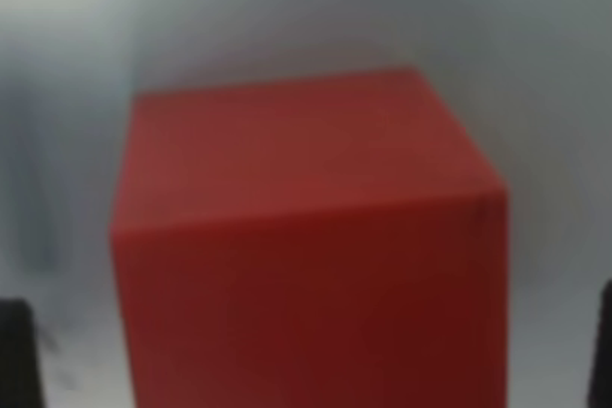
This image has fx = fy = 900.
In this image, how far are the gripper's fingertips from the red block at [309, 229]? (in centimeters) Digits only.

3.7

